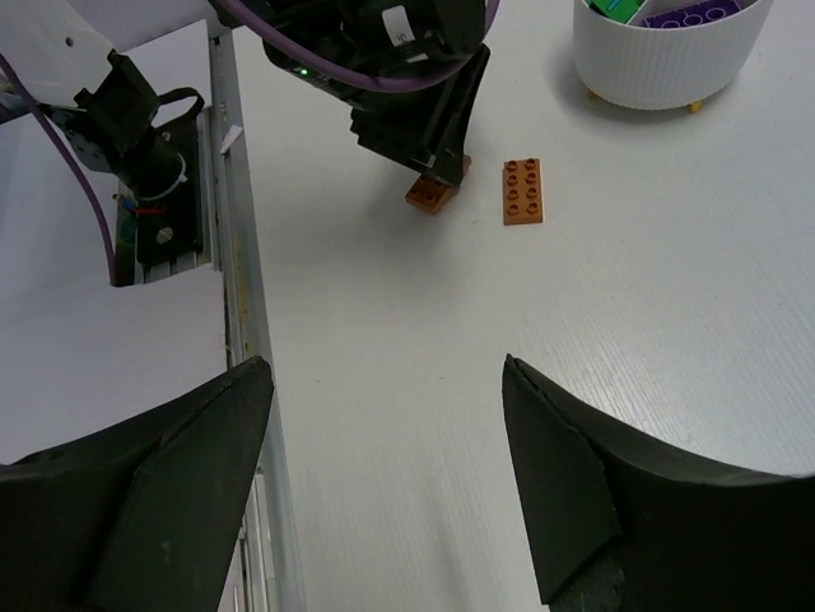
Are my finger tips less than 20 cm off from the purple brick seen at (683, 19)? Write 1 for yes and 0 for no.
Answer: 0
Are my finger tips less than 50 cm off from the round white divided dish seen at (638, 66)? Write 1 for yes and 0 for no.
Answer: 1
